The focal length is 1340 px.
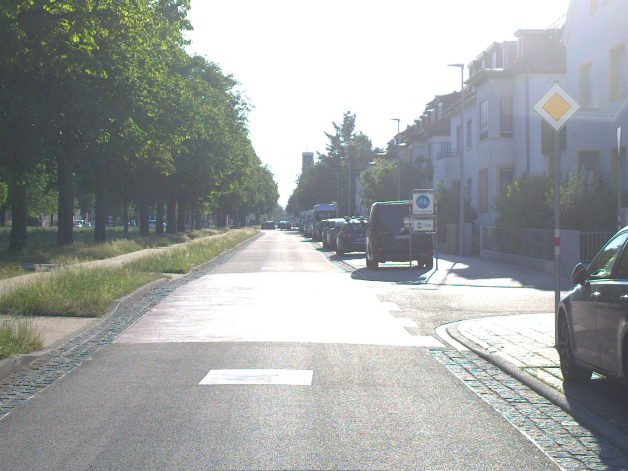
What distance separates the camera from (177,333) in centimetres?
1710

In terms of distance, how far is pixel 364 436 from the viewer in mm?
9163

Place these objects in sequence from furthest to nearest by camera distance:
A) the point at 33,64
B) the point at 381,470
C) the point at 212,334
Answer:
1. the point at 33,64
2. the point at 212,334
3. the point at 381,470

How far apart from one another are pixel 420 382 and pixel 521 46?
2012 inches

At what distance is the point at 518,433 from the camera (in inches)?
367

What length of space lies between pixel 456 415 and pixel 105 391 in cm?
309

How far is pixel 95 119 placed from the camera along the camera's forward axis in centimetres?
4307

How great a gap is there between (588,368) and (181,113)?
1601 inches

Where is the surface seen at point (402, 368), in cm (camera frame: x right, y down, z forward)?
(88, 133, 1355)

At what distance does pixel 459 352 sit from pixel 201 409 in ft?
19.1

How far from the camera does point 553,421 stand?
32.9 feet

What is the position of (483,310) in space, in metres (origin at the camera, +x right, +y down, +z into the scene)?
(2.92, 1.28, 23.19)

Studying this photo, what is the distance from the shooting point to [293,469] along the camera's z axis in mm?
7802

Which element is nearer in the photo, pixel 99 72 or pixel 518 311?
pixel 518 311

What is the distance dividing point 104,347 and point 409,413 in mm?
6134

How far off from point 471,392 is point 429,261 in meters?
27.3

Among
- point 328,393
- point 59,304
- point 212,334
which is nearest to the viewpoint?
point 328,393

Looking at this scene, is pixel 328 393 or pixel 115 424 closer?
pixel 115 424

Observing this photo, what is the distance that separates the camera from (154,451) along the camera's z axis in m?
8.37

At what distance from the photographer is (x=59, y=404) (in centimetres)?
1051

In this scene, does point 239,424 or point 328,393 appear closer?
point 239,424

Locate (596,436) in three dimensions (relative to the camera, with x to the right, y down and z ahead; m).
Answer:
(1.95, 1.38, 9.33)

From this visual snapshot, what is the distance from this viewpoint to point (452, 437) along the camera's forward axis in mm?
9093
